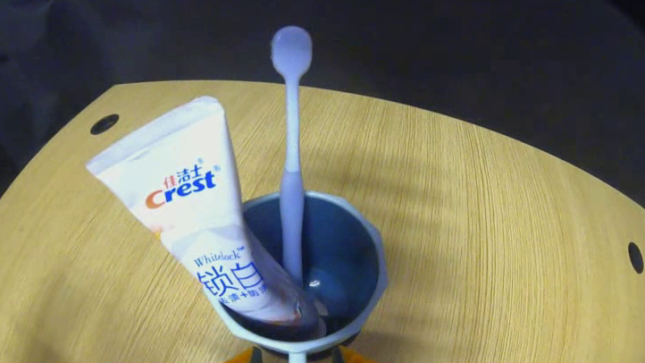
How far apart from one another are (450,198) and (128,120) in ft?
1.618

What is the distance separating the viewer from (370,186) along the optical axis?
0.962ft

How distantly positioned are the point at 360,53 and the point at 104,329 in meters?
0.484

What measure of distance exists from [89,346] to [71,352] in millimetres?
34

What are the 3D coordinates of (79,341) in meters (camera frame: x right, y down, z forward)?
(-0.247, 0.171, 0.163)

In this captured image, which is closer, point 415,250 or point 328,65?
point 415,250

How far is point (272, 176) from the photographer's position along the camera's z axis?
320mm

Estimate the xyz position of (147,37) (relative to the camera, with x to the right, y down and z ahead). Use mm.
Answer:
(-284, -306, 372)

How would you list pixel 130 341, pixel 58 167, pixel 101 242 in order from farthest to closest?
pixel 58 167, pixel 101 242, pixel 130 341

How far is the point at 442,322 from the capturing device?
198 mm

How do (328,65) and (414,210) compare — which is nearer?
(414,210)

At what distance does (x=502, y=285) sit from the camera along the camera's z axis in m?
0.220

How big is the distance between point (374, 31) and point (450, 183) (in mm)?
237

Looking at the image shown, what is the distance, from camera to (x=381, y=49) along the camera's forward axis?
34.8 centimetres

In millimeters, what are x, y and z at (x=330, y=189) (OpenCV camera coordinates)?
(9, 9, 288)

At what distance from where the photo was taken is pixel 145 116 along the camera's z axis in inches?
15.58

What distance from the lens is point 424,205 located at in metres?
0.279

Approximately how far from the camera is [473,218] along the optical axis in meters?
0.271

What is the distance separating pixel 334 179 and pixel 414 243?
11.0 centimetres

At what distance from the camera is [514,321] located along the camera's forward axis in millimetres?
195

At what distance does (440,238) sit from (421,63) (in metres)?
0.264

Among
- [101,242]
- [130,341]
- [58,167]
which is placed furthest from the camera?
[58,167]

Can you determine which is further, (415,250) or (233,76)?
(233,76)
